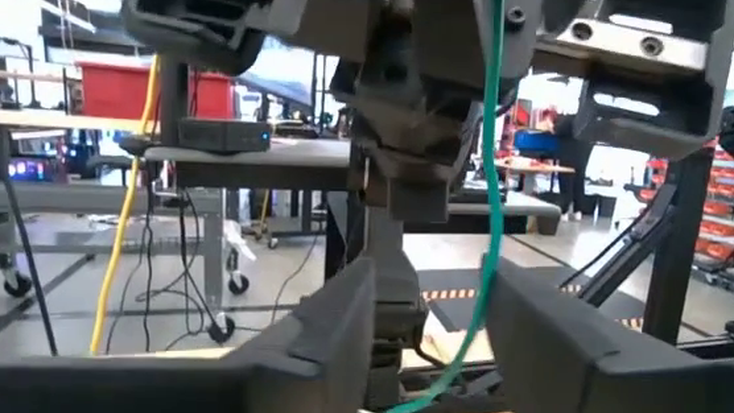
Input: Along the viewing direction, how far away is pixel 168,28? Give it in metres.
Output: 0.149
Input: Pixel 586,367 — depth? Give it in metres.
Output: 0.059
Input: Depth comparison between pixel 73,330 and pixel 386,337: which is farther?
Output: pixel 73,330
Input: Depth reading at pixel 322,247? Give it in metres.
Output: 3.459
